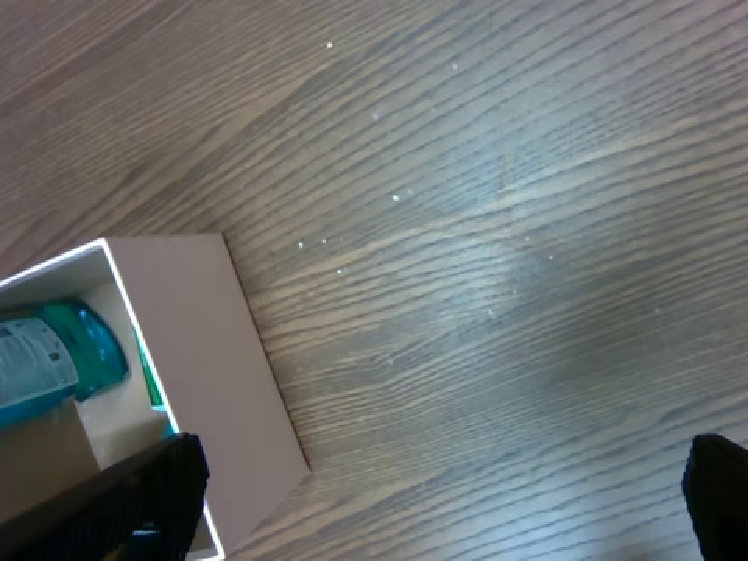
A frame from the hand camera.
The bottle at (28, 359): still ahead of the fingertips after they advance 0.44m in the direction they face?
nope
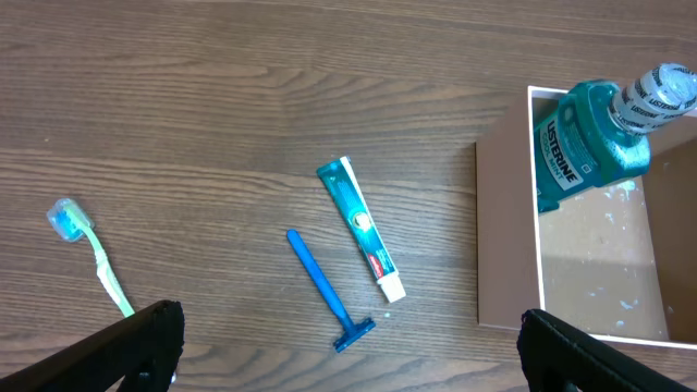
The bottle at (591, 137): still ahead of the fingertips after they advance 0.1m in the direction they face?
yep
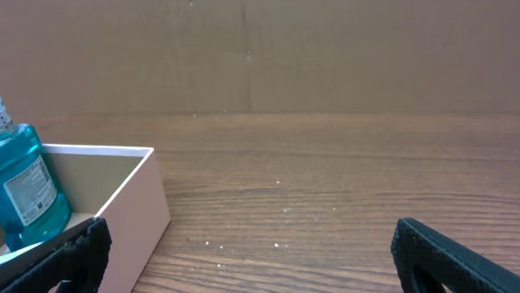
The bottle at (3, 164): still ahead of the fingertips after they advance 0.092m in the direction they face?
yep
